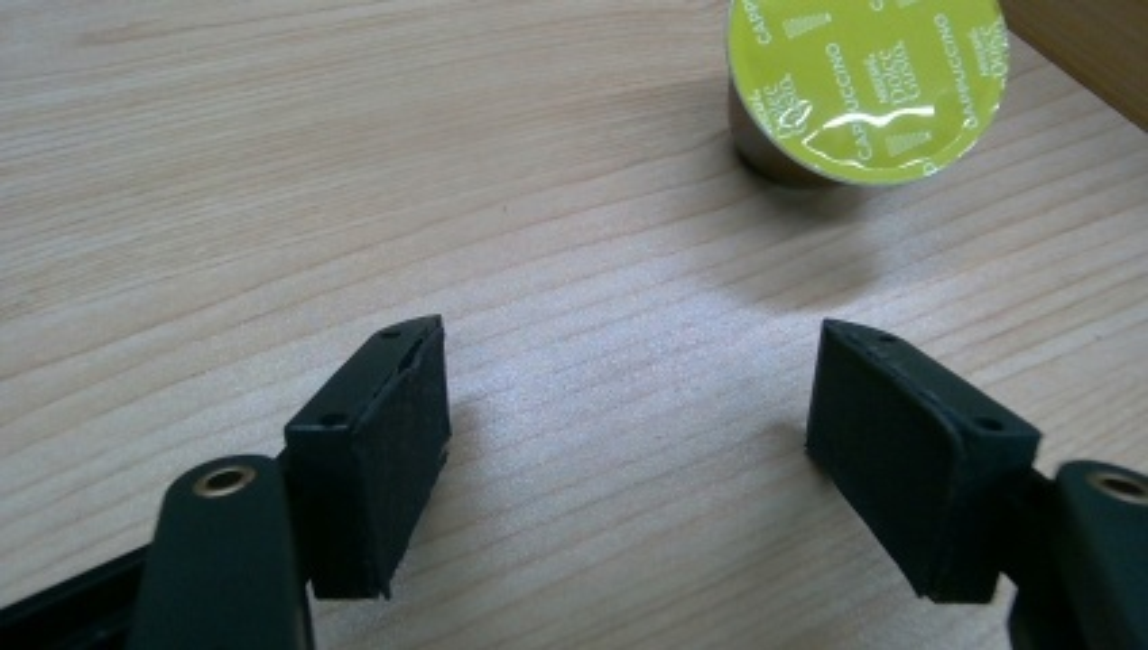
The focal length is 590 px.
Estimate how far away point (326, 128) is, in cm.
14.7
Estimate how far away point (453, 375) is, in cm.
11.4
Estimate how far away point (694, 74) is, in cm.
15.8
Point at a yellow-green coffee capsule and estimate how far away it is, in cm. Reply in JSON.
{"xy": [870, 82], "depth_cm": 10.8}
